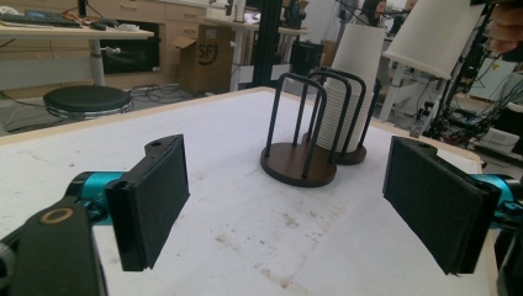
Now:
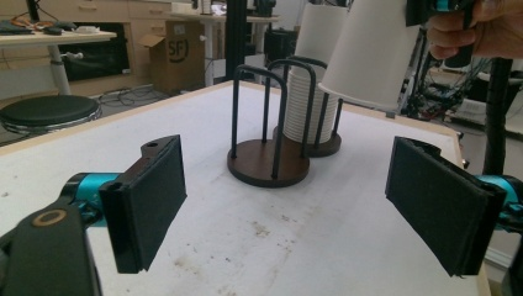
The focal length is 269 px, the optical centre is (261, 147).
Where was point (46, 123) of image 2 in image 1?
[84, 110]
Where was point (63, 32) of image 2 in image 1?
[107, 28]
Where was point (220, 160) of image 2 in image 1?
[253, 158]
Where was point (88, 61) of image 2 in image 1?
[121, 56]
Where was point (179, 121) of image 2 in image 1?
[215, 119]
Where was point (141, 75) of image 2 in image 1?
[169, 74]
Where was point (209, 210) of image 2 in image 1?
[244, 199]
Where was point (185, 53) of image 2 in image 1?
[214, 57]
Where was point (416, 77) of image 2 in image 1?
[441, 100]
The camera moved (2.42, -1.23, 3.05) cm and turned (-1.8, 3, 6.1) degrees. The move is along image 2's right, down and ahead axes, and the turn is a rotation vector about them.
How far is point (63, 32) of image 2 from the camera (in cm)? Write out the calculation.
In image 1: (107, 28)
Lens distortion: small
With the camera's turn undone = (107, 28) rotated by (1.8, -3, -6.1) degrees = (72, 32)
Parallax in x = 72 - 63 = 9 px, too small to triangulate
Depth by eye ≈ 136.0 cm
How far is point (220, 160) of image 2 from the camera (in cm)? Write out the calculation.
In image 1: (253, 158)
Lens distortion: small
With the camera's turn undone = (253, 158) rotated by (1.8, -3, -6.1) degrees = (240, 151)
Parallax in x = 240 - 220 = 20 px
Pixels from centre = 240 - 261 = -21 px
Depth = (focal length * move right - pixels from centre * move ahead) / parallax = (269 * 2.42 - (-21) * 3.05) / 20 = (650.98 - (-64.05)) / 20 = 715.03 / 20 = 35.8 cm
